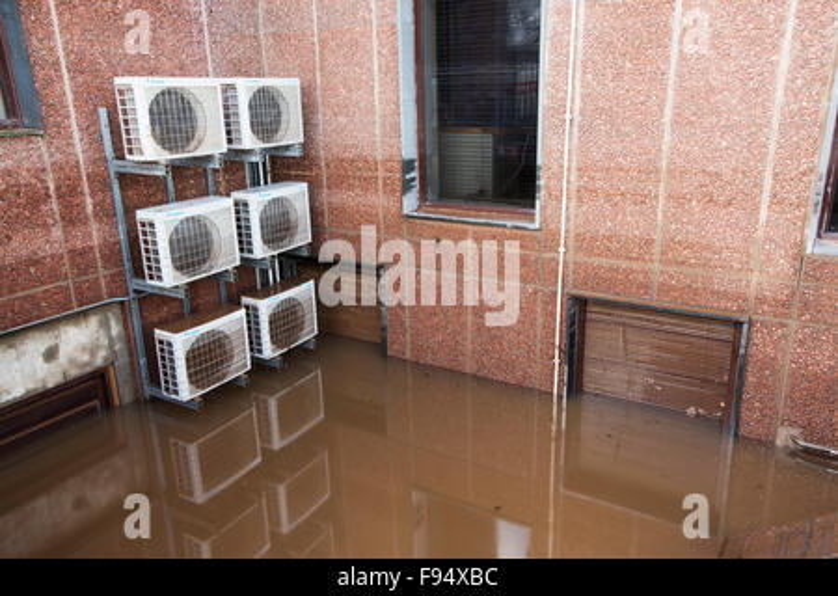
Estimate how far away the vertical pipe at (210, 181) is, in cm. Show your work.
Edges: (208, 167), (211, 195)
Real size ≈ 22.0 cm
Apparent size = √((211 - 208)² + (195 - 167)²) = 28 px
Focal length ≈ 600 px
Depth = focal length × real size / apparent size = 600 × 22.0 / 28 = 471.4 cm
